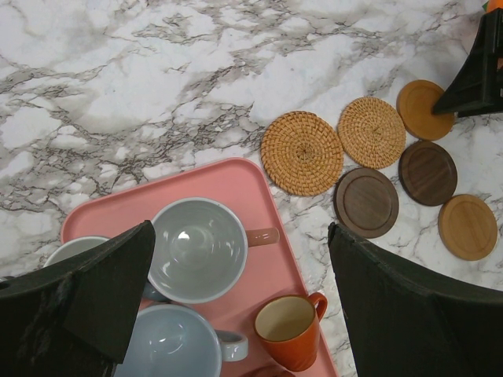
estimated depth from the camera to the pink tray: 357 mm
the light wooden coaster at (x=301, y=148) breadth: 107 mm
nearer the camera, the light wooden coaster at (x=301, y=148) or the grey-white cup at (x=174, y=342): the grey-white cup
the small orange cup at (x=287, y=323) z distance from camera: 314 mm
